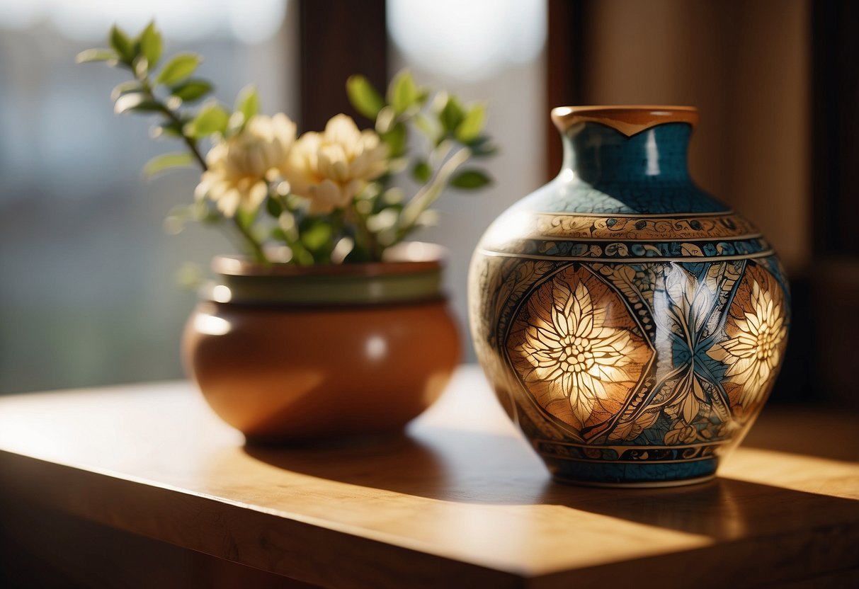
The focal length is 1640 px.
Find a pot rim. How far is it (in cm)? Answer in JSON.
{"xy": [387, 267], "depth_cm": 122.0}
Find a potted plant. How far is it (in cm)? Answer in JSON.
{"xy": [311, 246], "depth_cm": 125.4}
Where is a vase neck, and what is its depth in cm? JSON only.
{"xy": [626, 154], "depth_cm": 107.7}
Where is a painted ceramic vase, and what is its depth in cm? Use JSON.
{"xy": [629, 307], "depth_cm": 101.2}
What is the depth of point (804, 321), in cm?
142.1
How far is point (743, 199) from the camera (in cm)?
151.8
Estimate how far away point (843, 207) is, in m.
1.45
